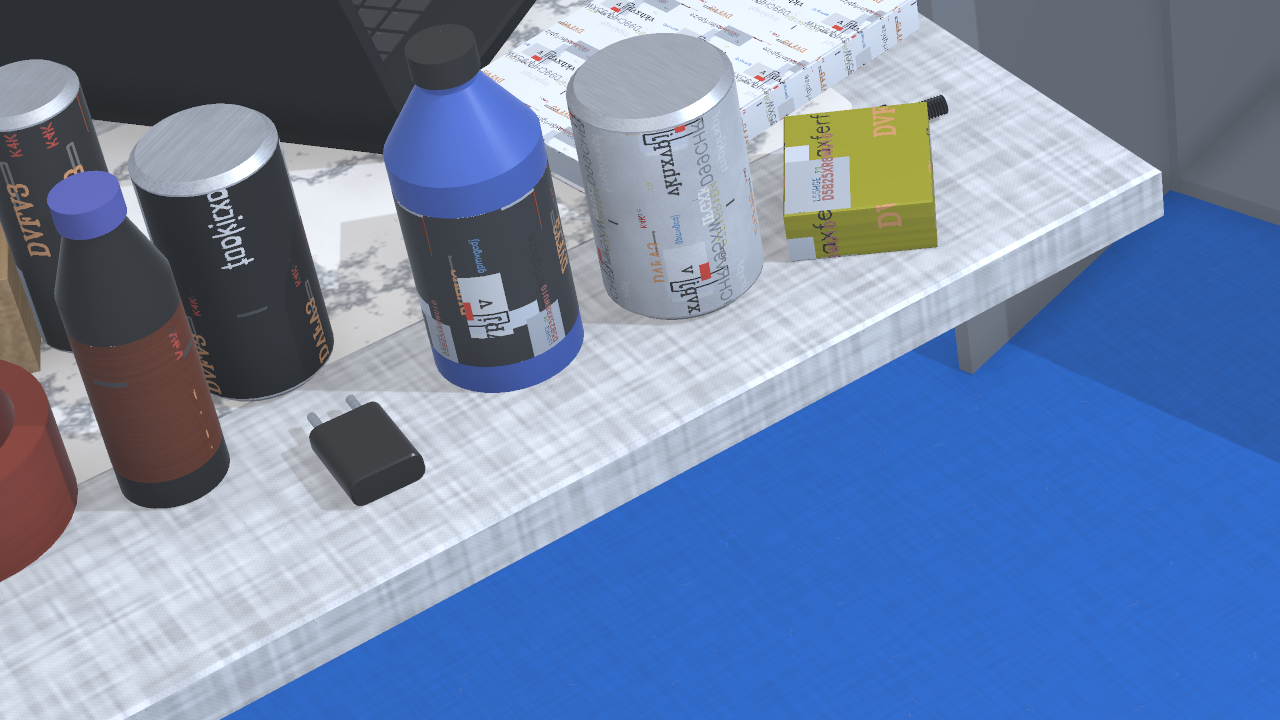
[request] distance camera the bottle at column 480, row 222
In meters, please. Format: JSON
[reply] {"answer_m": 1.30}
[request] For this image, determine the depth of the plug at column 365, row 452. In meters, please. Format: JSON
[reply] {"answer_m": 1.31}
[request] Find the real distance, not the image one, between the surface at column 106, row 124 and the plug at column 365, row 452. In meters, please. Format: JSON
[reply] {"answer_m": 0.35}
